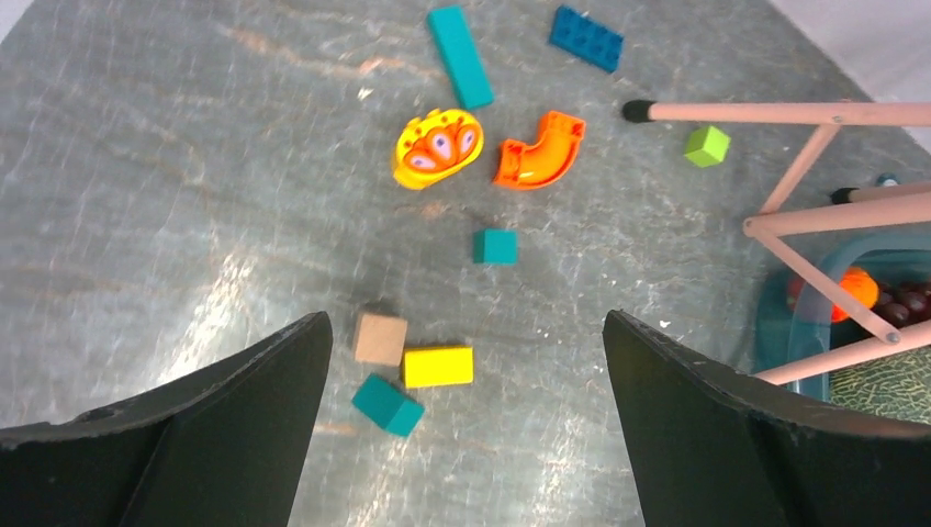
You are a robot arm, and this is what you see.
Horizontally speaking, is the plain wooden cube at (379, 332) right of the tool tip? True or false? false
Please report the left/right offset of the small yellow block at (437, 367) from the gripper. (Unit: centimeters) left: 2.3 centimeters
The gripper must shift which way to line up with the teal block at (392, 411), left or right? left
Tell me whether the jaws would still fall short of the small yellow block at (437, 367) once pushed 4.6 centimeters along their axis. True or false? true
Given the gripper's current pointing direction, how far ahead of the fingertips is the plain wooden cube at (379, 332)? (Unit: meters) roughly 0.083 meters
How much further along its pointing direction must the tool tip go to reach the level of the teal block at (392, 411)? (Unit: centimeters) roughly 4.8 centimeters
